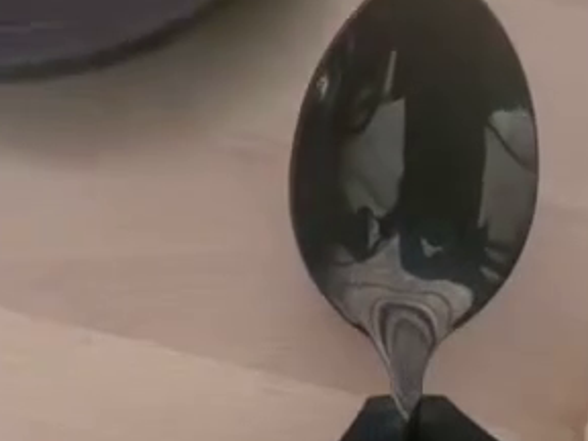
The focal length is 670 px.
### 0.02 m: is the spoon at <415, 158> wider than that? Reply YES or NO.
YES

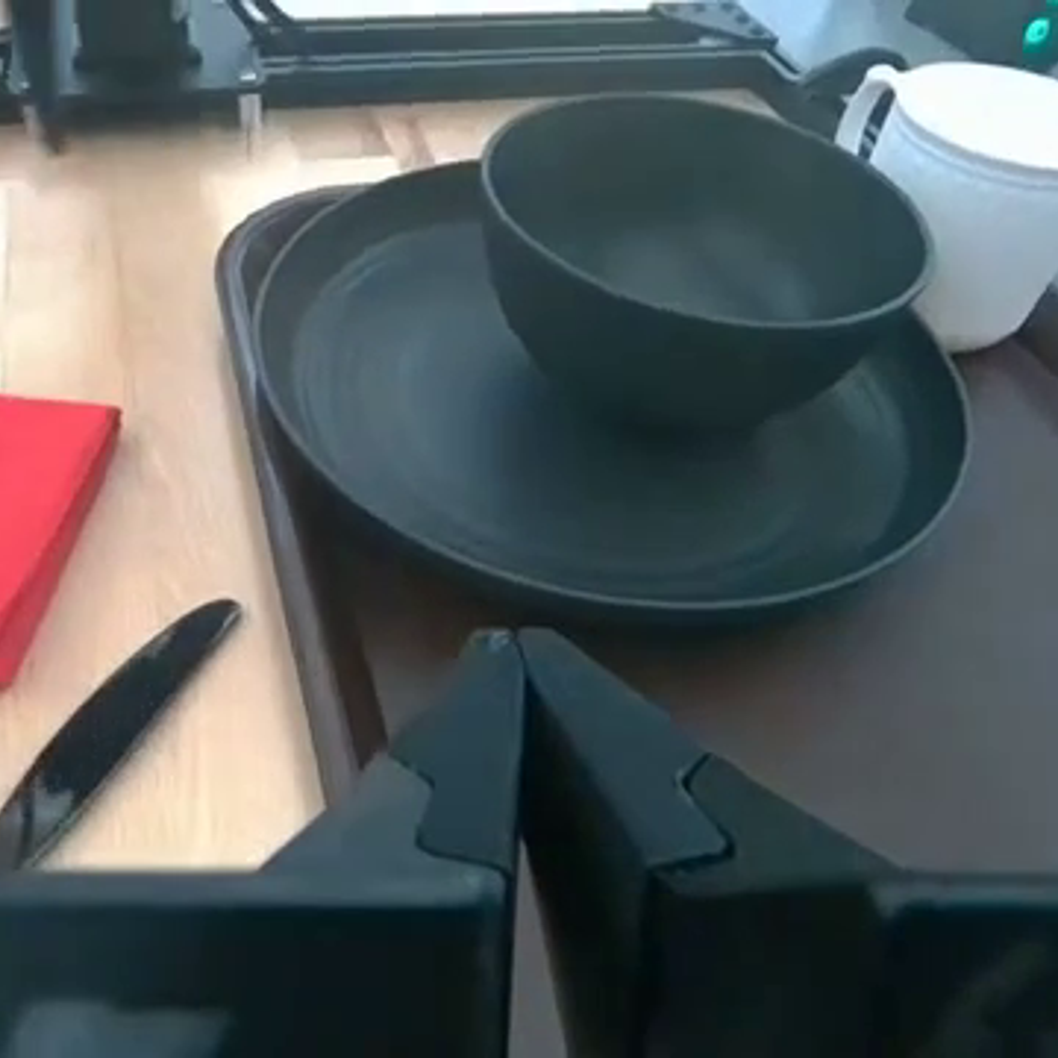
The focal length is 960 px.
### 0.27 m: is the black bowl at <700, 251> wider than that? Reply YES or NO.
NO

